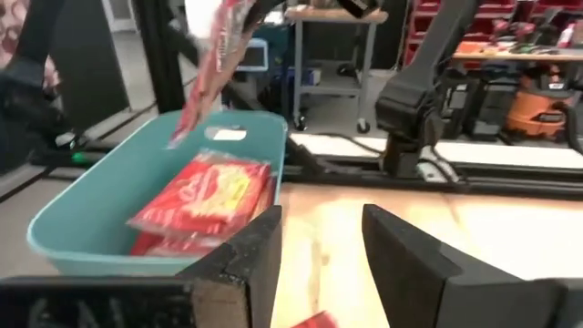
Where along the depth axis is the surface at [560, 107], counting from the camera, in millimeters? Roughly 2333 mm.
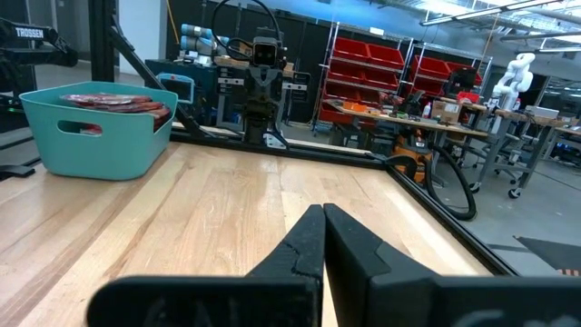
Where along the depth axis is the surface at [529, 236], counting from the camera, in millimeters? Roughly 2483 mm.
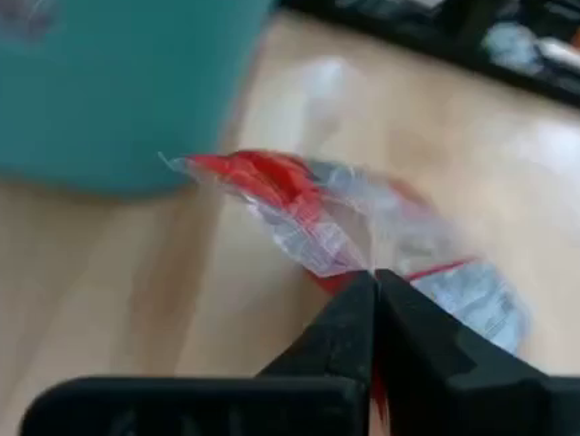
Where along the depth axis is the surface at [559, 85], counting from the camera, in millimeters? Roughly 399 mm.
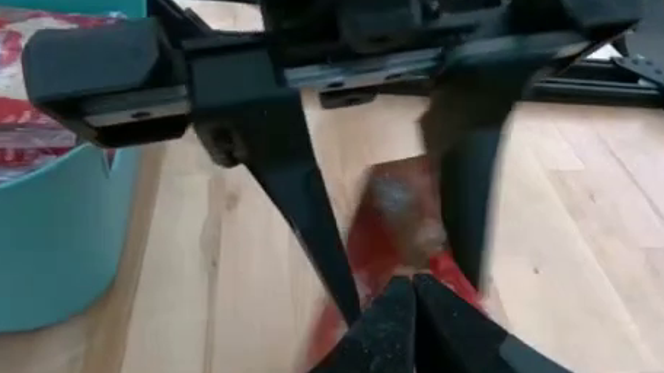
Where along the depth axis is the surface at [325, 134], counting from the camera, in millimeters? Roughly 417 mm.
